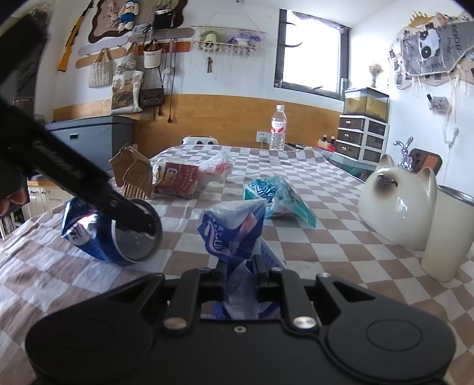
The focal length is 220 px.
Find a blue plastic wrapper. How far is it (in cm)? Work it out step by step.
Pixel: (283, 201)
Edge pixels: (270, 217), (294, 191)
Apparent size = √((294 - 270)² + (217 - 191)²) = 35 px
Real size ≈ 4.8 cm
Distance = focal length × real size / apparent size = 220 × 4.8 / 35 = 30.2 cm
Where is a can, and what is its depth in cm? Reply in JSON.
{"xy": [97, 234], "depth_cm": 14.5}
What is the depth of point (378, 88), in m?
1.113
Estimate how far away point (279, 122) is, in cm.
84.6
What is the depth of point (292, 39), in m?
1.444
